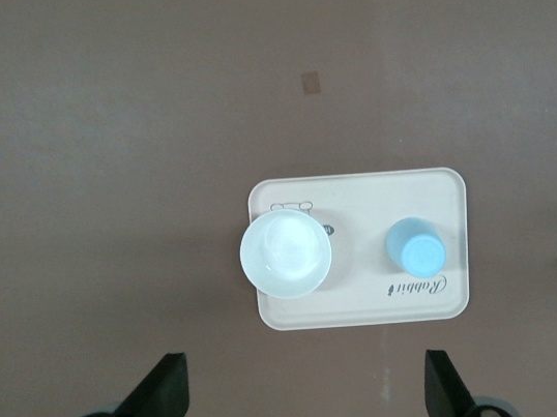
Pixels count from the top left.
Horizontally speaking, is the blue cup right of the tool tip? Yes
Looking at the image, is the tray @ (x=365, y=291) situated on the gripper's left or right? Right
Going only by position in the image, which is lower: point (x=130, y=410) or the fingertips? Point (x=130, y=410)
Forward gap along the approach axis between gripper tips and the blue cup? 0.305 m
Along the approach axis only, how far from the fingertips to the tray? 0.413 m
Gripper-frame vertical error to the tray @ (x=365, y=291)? Down by 0.096 m
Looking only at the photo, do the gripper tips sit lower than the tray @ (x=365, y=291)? Yes
